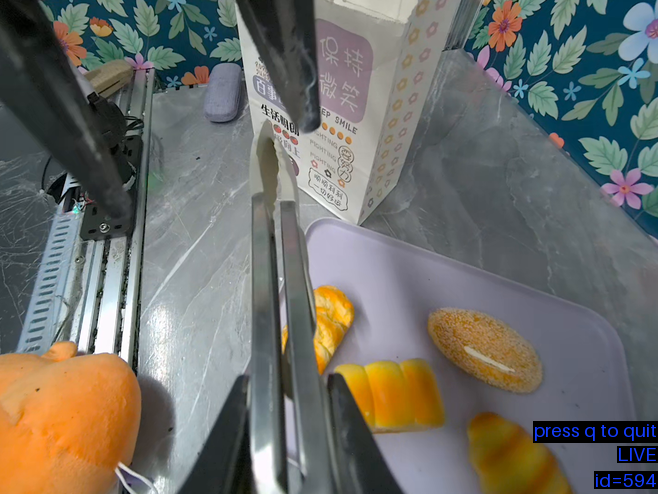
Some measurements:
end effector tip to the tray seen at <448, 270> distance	15.1 in
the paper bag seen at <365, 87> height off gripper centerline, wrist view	up: 2.0 in
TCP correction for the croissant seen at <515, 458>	right: 7.7 in, then down: 8.2 in
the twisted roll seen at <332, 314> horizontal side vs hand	right
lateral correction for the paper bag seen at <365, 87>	right
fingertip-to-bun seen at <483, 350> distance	12.1 in
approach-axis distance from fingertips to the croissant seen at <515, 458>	3.3 in
